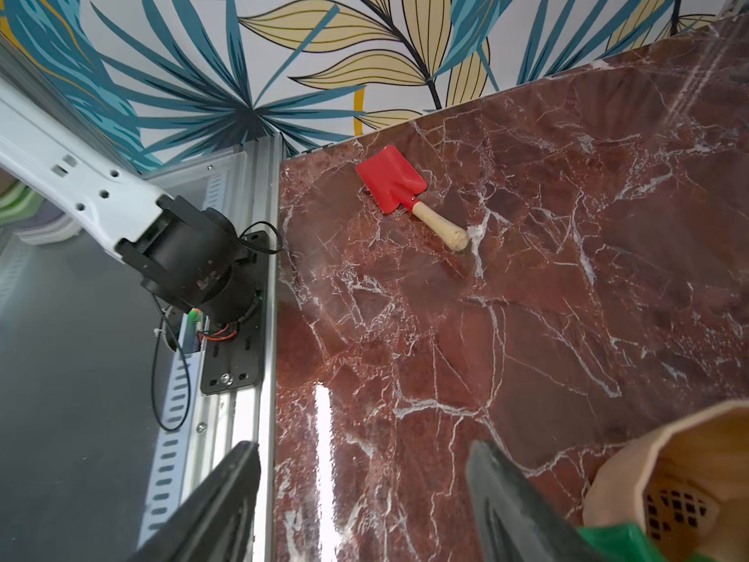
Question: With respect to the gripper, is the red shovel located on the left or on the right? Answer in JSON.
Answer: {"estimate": "right"}

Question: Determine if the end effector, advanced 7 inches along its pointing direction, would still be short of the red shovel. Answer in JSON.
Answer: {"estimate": true}

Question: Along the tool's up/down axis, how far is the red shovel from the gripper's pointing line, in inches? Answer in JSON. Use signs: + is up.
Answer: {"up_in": 0.4}

